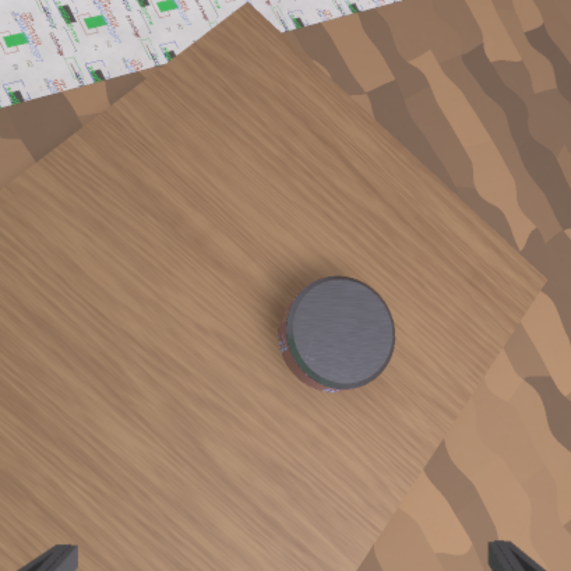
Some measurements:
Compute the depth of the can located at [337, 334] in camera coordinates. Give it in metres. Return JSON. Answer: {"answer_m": 0.405}
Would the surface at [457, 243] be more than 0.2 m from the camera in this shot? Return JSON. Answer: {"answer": true}
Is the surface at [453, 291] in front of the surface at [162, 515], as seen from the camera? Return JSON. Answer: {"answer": false}
